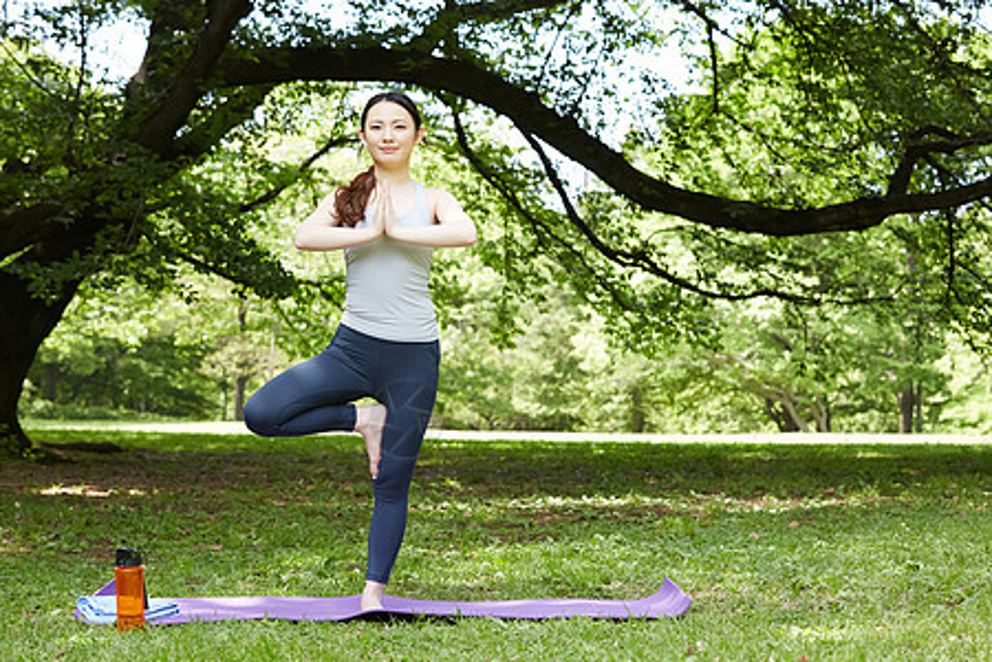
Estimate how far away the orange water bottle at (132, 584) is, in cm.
488.7
